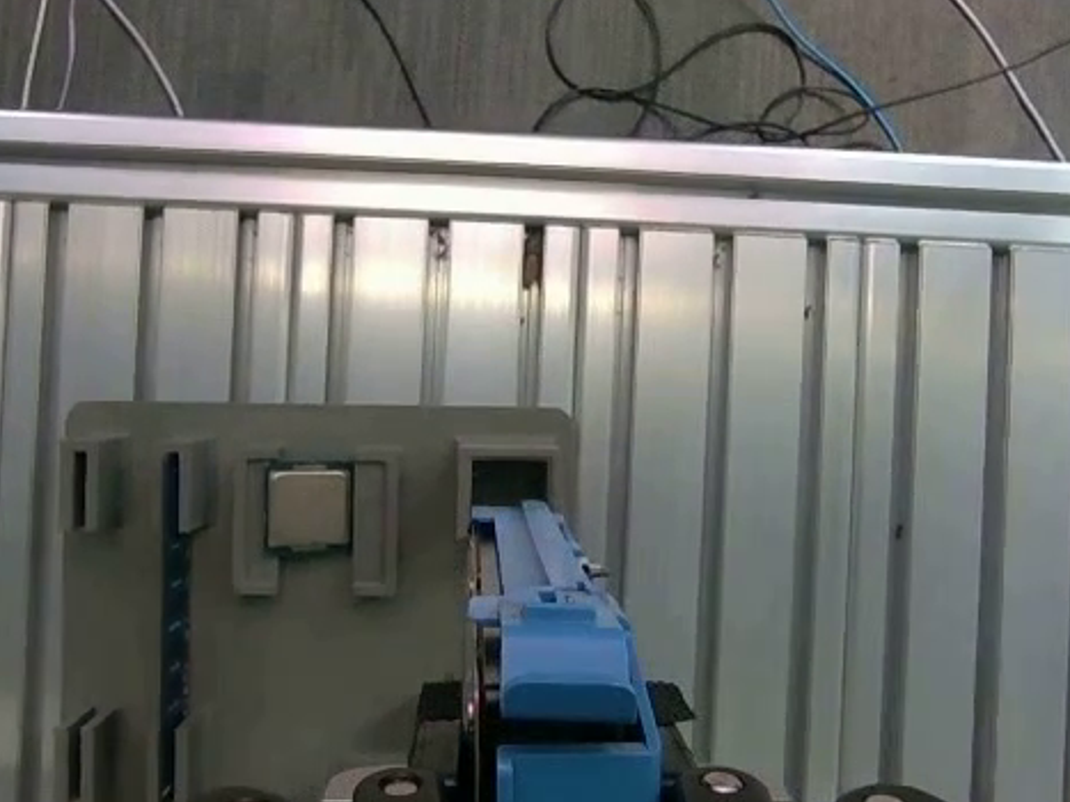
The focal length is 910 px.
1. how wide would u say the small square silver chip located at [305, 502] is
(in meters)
That'd be about 0.032 m.
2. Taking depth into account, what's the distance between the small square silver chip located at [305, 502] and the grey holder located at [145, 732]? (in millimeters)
About 115 mm.
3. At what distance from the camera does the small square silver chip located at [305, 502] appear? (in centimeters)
That's 36.0 cm.
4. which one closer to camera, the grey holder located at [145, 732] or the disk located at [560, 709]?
It looks like the disk is nearer.
